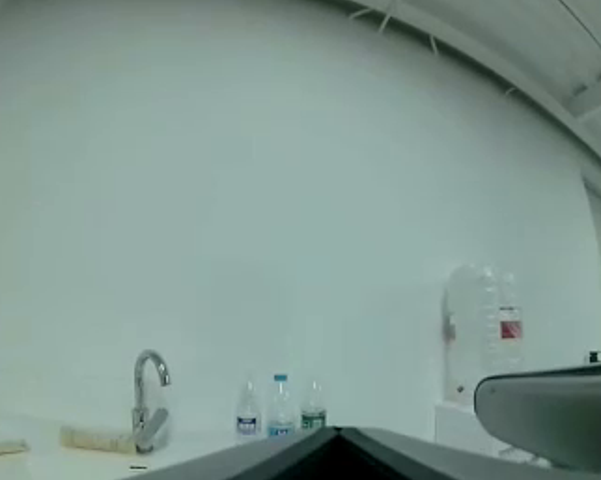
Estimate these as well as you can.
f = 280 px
From the camera's viewpoint, the farther of the spot at (x=572, y=284) and the spot at (x=226, y=58) is the spot at (x=572, y=284).
From the camera's viewpoint, the farther of the spot at (x=562, y=253) and the spot at (x=344, y=139) is the spot at (x=562, y=253).
From the camera's viewpoint, the farther of the spot at (x=355, y=292) and the spot at (x=525, y=197) is the spot at (x=525, y=197).
